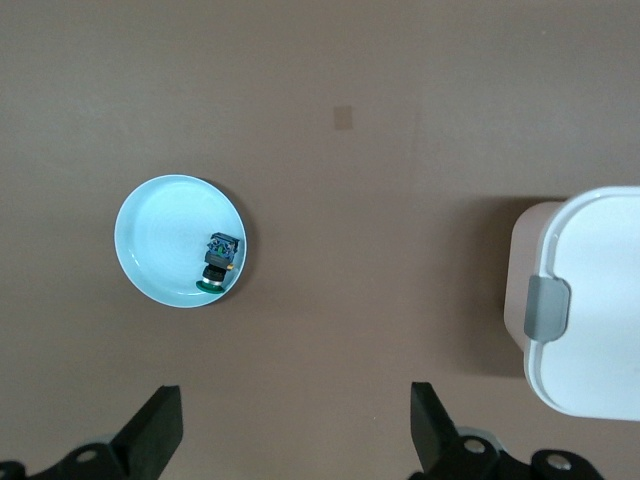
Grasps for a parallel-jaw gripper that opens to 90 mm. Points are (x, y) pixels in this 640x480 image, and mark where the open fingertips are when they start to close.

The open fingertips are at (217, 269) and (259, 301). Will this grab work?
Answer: No

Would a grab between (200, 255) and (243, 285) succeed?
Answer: Yes

